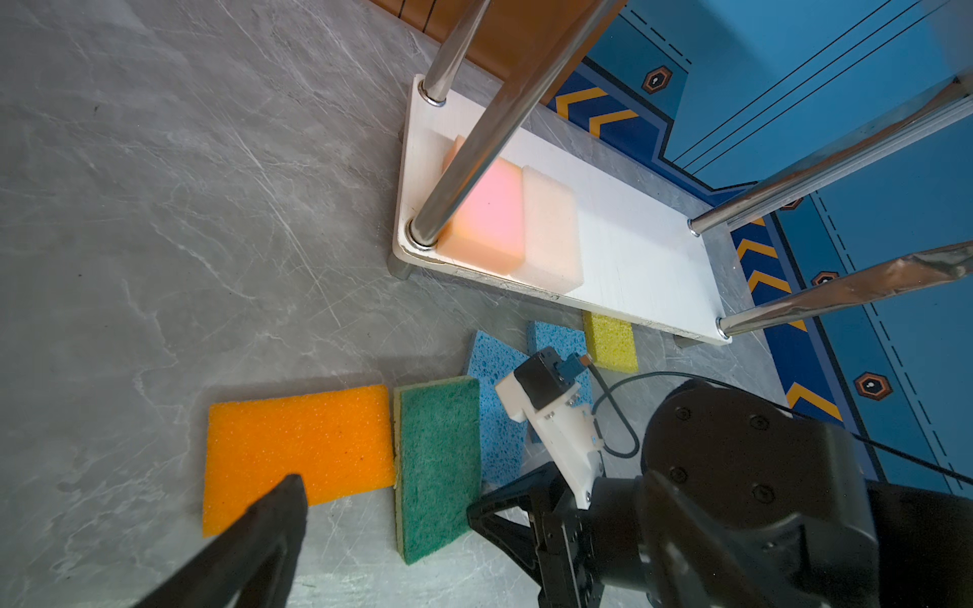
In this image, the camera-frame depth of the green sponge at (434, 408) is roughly 278 millimeters.
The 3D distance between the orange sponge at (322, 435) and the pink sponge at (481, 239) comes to 179 millimeters.
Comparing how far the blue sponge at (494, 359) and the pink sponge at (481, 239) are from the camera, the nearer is the pink sponge.
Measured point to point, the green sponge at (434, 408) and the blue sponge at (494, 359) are 85 millimeters apart.
